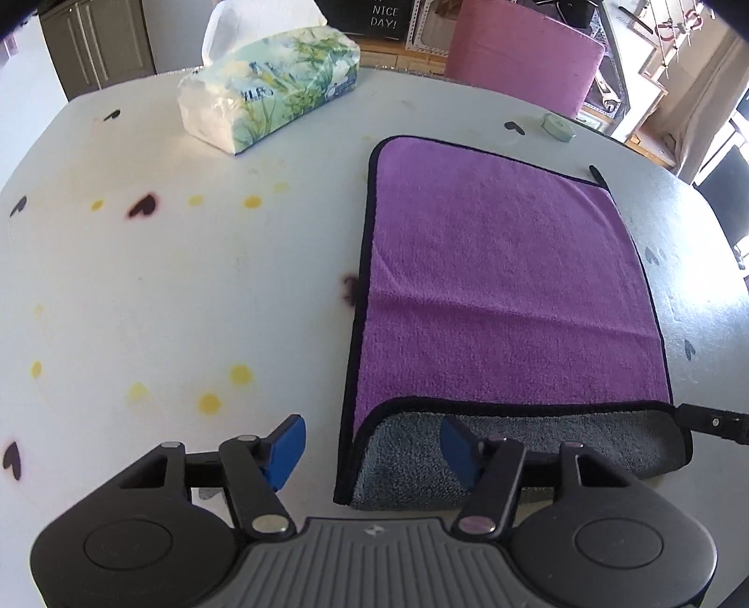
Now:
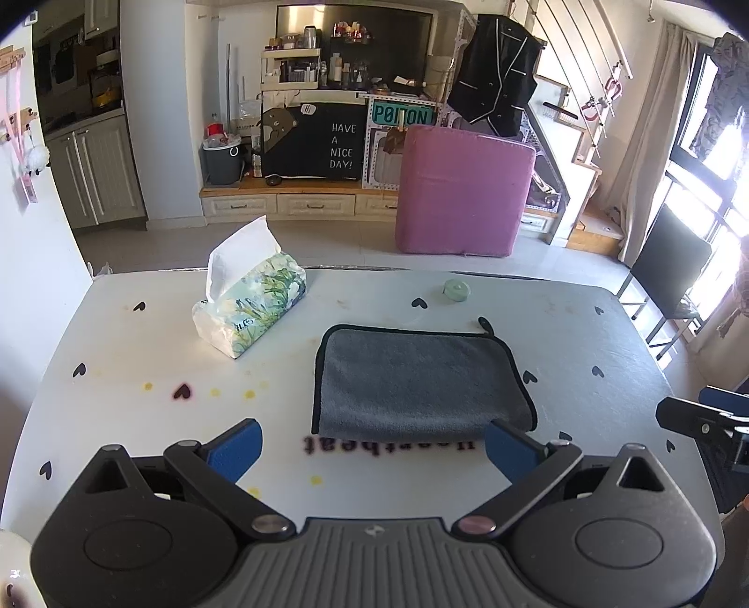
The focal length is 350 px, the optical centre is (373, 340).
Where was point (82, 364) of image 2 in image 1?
[24, 197]
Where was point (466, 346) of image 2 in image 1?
[581, 194]
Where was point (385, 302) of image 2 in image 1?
[470, 115]
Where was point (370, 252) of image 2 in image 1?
hidden
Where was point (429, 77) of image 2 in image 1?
out of view
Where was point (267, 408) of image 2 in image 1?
[283, 219]
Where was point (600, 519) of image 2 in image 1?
on the gripper
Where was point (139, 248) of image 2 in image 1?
hidden
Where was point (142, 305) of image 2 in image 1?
[115, 113]
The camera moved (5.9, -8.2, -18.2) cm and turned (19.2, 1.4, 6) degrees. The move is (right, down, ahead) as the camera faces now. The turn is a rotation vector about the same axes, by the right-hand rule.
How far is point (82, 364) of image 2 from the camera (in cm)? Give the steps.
Same point in image 1: (24, 197)
Lens distortion: too large to triangulate
Estimated depth: about 42.5 cm
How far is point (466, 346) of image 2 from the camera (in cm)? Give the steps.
Same point in image 1: (581, 194)
Lens distortion: too large to triangulate
Estimated depth: about 52.3 cm
